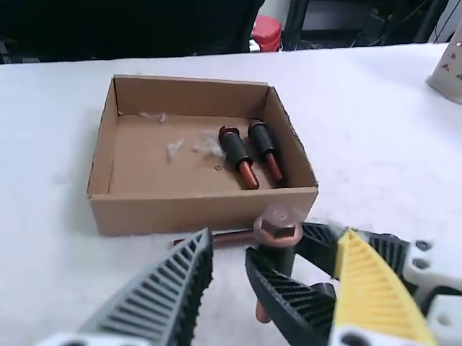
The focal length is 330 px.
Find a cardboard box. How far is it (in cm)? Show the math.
Location: (191, 185)
Endpoints: (93, 157), (301, 144)
Size in pixels = √((301 - 93)² + (157 - 144)²) = 208 px
Physical size ≈ 16.8 cm
Distance from the camera = focal length · physical size / size in pixels = 330 · 16.8 / 208 = 26.7 cm
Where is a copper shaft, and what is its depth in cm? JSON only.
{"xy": [275, 171], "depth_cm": 29.9}
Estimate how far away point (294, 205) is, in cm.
25.8
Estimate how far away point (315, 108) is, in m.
0.412
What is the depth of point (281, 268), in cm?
15.1
